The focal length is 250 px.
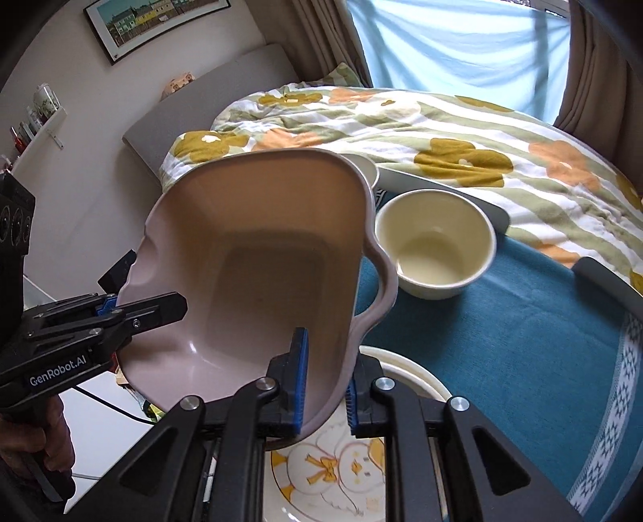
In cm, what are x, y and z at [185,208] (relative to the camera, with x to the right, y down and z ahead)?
(-10.1, -4.8, 15.7)

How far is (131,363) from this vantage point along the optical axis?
4.45 inches

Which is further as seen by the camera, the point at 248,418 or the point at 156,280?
the point at 156,280

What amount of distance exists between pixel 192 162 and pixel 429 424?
3.170 ft

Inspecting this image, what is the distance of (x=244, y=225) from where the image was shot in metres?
0.18

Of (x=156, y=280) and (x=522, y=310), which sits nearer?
(x=156, y=280)

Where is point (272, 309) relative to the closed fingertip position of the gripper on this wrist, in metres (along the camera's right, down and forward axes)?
(-0.036, -0.011, 0.041)

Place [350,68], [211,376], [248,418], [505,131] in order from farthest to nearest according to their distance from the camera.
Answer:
[350,68], [505,131], [211,376], [248,418]

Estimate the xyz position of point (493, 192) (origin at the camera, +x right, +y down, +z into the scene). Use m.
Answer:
(0.410, -0.195, 0.463)

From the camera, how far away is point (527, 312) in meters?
0.19

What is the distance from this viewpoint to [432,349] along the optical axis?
20.8cm

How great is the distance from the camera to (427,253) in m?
0.25

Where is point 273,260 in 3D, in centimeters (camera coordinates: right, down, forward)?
(-3.6, -1.0, 18.2)

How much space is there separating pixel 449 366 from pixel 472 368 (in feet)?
0.08

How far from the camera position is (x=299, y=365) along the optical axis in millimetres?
87

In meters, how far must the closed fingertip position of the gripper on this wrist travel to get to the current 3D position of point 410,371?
0.09

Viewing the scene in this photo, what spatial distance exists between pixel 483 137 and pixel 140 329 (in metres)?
0.95

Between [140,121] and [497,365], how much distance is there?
54.77 inches

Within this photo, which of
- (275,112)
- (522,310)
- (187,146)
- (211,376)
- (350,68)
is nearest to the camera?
(211,376)

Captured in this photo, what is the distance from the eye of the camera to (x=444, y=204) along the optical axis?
9.06 inches

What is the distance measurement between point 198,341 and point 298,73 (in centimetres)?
175.0

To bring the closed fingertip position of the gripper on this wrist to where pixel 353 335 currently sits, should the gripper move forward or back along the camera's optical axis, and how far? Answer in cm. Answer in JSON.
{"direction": "back", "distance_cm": 4.5}

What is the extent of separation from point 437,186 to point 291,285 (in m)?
0.22

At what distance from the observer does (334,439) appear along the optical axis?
16.5cm

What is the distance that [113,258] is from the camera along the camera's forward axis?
975 millimetres

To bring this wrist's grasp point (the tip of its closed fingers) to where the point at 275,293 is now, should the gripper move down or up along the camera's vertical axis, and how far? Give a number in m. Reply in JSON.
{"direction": "up", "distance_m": 0.022}
